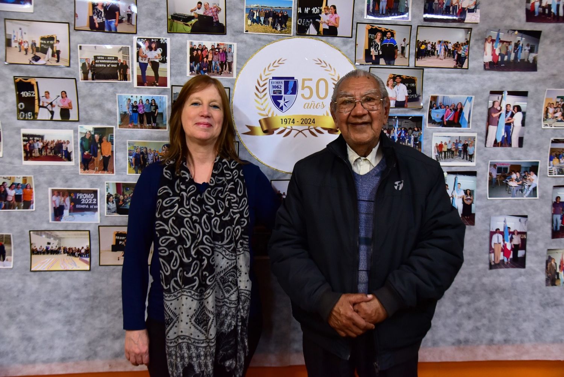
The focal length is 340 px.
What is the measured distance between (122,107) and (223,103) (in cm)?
58

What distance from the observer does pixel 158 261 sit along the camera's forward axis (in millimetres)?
1241

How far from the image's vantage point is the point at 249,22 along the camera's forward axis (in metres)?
1.59

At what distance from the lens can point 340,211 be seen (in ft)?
3.75

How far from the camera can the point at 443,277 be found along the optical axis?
108 cm

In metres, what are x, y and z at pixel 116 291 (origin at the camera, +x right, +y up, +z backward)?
(-0.80, -0.50, -1.65)

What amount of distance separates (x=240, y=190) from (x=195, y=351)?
0.60 meters

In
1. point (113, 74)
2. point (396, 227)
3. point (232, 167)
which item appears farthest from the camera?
point (113, 74)

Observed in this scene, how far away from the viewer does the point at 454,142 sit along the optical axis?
171cm

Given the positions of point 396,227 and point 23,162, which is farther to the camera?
point 23,162

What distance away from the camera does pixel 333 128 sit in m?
1.67

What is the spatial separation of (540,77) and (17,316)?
111 inches

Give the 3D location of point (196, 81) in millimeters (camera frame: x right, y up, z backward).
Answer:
(-330, 411, -1306)

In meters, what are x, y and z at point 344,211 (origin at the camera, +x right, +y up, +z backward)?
(0.21, -0.08, -1.13)

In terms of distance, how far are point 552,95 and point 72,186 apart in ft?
7.94

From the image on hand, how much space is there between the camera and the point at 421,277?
1.06m

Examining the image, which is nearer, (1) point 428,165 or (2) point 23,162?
(1) point 428,165

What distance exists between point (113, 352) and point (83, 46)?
1.45 m

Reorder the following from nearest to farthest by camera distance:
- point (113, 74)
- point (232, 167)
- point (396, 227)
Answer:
1. point (396, 227)
2. point (232, 167)
3. point (113, 74)

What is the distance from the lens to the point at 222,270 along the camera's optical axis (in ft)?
4.10

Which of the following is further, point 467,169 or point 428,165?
point 467,169

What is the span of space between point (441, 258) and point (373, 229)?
227 millimetres

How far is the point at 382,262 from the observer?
111 cm
